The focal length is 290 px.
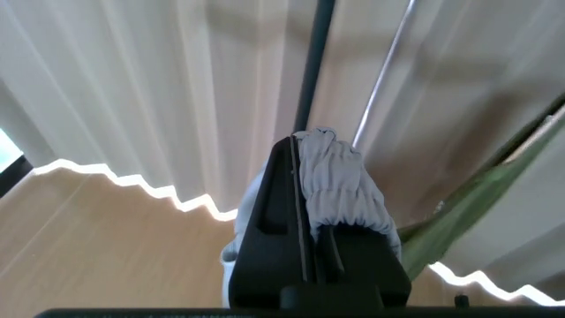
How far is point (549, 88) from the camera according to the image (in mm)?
469

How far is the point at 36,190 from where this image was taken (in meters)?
1.227

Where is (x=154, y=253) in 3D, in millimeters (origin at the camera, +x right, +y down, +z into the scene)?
(-478, 368, 1084)

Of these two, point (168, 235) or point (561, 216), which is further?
point (168, 235)

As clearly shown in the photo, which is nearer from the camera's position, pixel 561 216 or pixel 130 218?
pixel 561 216

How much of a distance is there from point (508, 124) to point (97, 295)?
4.229 feet

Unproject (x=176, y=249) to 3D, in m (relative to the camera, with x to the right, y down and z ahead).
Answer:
(-0.402, 0.355, 1.099)

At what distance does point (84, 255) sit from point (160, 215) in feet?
0.982

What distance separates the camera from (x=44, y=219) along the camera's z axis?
1149 millimetres

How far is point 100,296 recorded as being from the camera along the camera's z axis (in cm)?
98.9

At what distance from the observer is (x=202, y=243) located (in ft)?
3.664

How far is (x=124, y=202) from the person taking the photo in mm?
1214

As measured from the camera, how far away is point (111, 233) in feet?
3.696

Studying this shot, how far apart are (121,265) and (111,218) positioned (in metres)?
0.213

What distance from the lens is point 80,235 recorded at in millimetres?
1117

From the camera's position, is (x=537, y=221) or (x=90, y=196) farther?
(x=90, y=196)

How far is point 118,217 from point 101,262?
18.4cm

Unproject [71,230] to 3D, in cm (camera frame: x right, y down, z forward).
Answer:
(-83.0, 29.1, 112.8)

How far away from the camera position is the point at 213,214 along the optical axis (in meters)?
1.197

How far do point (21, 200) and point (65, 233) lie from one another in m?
0.282

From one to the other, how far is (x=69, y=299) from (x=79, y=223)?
0.962 feet
